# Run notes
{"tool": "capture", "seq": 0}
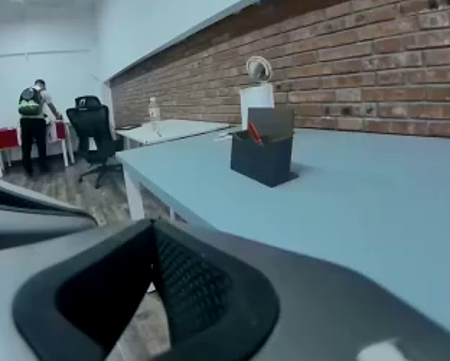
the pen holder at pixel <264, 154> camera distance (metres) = 0.49
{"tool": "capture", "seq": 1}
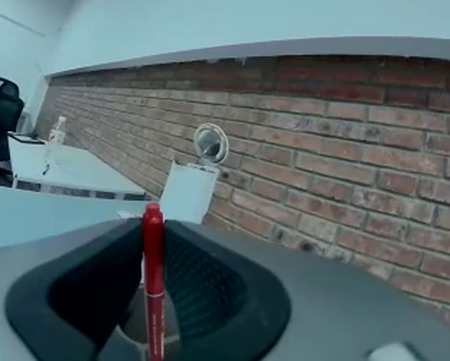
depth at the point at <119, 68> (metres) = 1.30
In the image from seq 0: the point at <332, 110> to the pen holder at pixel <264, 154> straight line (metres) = 0.60
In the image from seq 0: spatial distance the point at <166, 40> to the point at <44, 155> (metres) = 2.37
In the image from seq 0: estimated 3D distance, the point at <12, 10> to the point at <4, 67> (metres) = 1.13
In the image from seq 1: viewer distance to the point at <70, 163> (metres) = 0.90
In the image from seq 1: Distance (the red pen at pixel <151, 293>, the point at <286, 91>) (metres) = 0.74
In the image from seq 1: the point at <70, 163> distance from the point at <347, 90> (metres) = 1.18
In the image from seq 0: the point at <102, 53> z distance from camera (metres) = 2.88
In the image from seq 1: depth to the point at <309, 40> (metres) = 0.56
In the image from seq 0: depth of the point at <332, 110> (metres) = 0.90
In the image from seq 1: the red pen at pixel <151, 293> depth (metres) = 0.12
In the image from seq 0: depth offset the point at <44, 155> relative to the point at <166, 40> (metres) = 0.90
